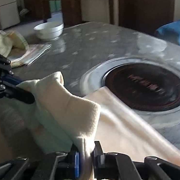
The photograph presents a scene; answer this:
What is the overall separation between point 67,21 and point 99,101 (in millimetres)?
2883

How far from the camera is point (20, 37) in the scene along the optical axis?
631 millimetres

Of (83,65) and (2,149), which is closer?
(2,149)

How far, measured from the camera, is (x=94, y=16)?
271.4cm

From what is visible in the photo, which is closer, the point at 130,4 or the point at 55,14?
the point at 130,4

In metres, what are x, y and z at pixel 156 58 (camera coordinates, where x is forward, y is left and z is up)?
(0.594, -0.233, 0.113)

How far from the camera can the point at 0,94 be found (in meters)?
0.230

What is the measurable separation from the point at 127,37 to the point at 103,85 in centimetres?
39.9

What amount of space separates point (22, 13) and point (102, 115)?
446.0 cm

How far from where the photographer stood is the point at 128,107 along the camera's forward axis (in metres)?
0.398

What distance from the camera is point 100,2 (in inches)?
98.82

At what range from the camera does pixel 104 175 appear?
3.71 inches

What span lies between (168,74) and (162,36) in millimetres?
935

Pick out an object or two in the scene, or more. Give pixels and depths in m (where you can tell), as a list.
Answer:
- white bowl (48, 30): 0.738 m
- round dark hob (146, 86): 0.464 m
- cream garment (76, 113)

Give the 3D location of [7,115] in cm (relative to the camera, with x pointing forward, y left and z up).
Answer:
(39.6, 19.9, -5.9)

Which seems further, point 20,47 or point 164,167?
point 20,47

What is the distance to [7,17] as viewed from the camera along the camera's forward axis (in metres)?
3.665

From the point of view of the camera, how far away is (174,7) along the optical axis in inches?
71.62
